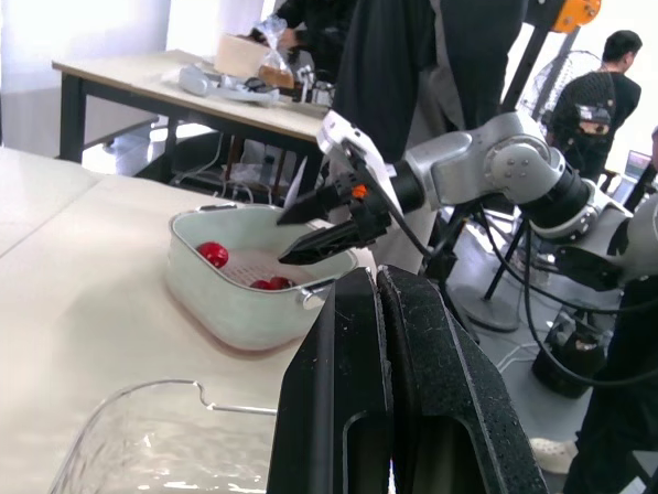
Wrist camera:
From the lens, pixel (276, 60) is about 149.0 cm away.
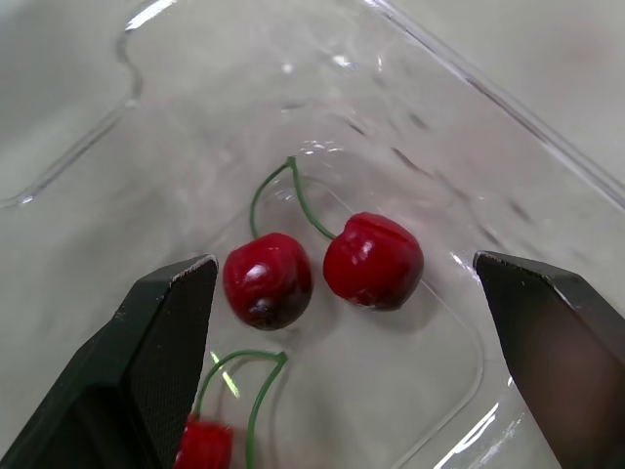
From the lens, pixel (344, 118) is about 14.9 cm away.
